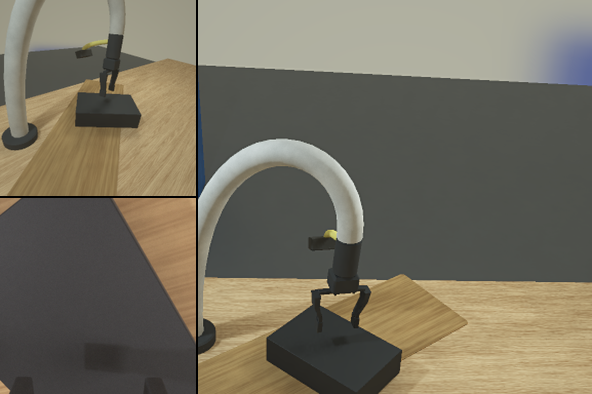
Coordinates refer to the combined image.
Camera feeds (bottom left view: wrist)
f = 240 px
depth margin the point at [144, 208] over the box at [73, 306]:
29 mm
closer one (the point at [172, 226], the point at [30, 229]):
the point at [30, 229]
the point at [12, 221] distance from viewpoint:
131 mm
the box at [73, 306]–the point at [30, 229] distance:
52 mm
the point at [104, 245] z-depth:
133 mm
